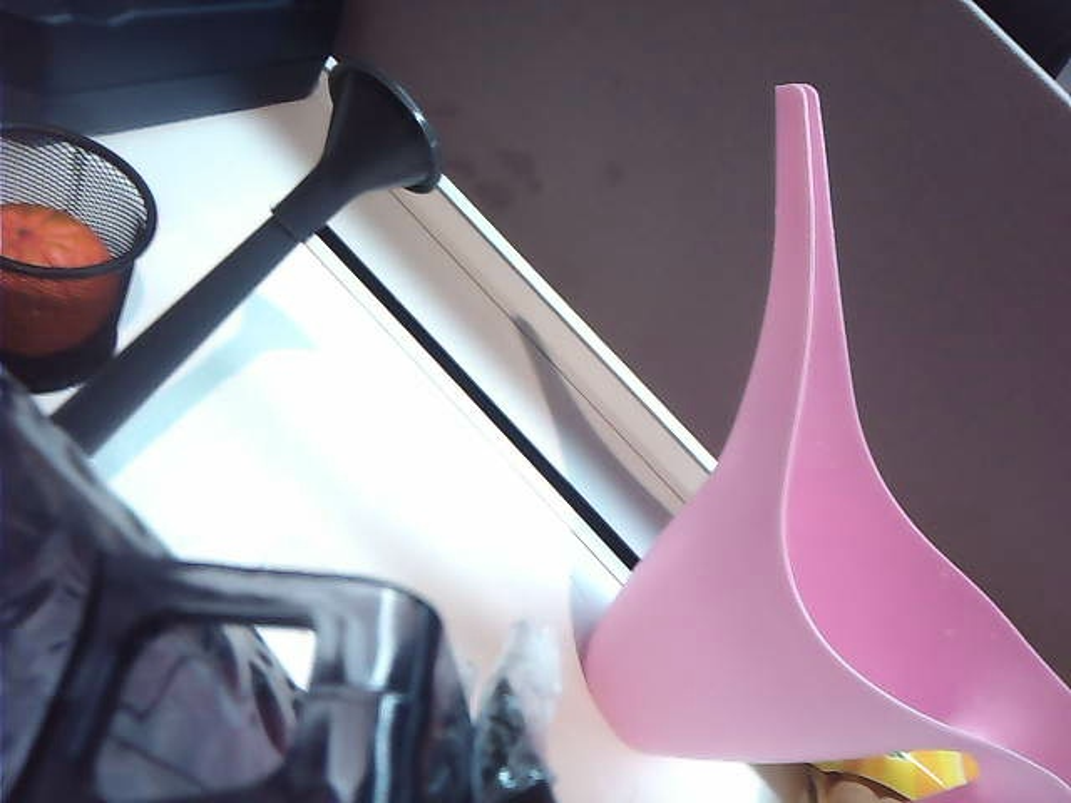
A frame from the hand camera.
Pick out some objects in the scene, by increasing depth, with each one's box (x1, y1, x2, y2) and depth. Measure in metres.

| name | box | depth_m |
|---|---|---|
| black plastic funnel | [52, 64, 440, 453] | 0.272 |
| pink plastic watering can | [586, 85, 1071, 803] | 0.316 |
| orange round fruit | [0, 202, 122, 356] | 0.349 |
| black mesh cup | [0, 125, 156, 391] | 0.357 |
| dark plastic box | [0, 0, 343, 134] | 0.435 |

